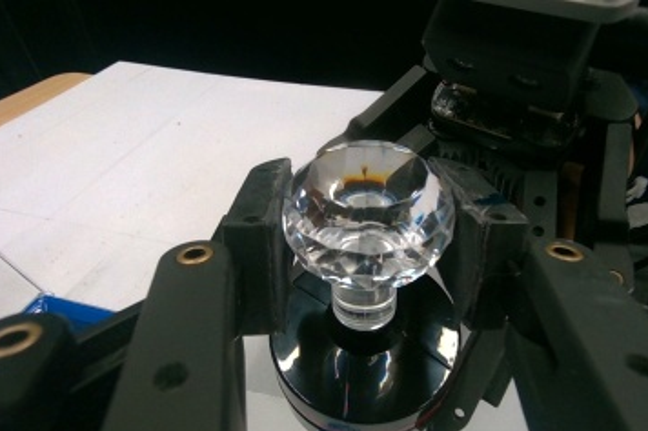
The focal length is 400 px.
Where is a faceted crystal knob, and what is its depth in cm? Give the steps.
Position in the image: (368, 204)
Endpoints: (309, 270), (436, 178)
Span in pixels = sqrt((436 - 309)^2 + (270 - 178)^2) = 157 px
Actual span ≈ 3.3 cm
Distance = focal length * actual span / span in pixels = 400 * 3.3 / 157 = 8.4 cm
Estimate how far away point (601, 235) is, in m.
0.11
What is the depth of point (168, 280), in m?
0.07
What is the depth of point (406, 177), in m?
0.08
